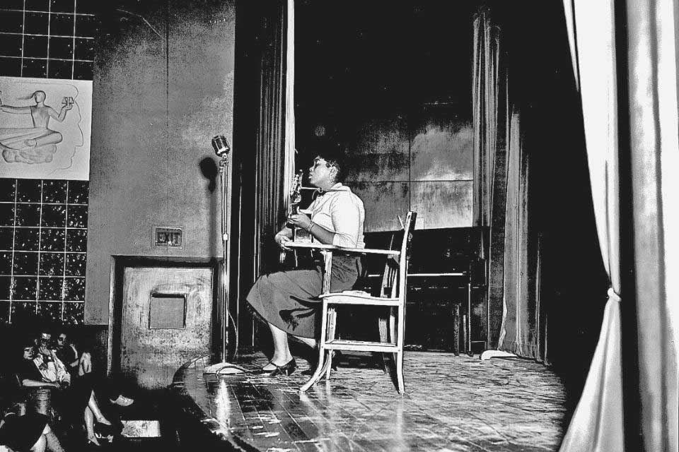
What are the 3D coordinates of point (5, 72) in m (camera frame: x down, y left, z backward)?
(-1.62, 3.51, -6.42)

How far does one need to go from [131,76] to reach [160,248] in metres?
1.86

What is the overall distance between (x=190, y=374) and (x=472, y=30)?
427 centimetres

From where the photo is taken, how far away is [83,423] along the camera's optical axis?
15.8 ft

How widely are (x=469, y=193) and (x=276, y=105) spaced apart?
2331mm

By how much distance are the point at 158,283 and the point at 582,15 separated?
532 centimetres

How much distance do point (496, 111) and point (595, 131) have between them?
12.4 feet

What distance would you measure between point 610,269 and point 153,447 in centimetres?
435

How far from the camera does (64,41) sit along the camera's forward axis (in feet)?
21.1

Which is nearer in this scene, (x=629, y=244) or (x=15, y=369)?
(x=629, y=244)

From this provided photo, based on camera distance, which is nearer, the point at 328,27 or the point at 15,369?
the point at 15,369

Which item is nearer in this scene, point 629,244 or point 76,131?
point 629,244

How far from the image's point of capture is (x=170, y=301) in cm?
636

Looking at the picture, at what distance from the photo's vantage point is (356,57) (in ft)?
22.0

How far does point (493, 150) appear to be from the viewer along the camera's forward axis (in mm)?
5535

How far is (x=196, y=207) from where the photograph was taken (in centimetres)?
643

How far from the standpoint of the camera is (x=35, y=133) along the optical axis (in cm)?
646

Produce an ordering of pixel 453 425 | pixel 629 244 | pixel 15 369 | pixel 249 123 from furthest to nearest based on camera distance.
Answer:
1. pixel 249 123
2. pixel 15 369
3. pixel 453 425
4. pixel 629 244

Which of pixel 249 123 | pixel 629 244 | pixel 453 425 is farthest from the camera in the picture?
pixel 249 123

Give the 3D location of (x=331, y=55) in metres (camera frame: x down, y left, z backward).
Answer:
(-1.86, 0.09, -6.67)

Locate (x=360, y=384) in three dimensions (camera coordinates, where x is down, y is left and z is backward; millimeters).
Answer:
(893, -117, -3438)

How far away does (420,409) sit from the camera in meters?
2.76

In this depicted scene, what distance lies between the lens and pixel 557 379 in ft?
12.5
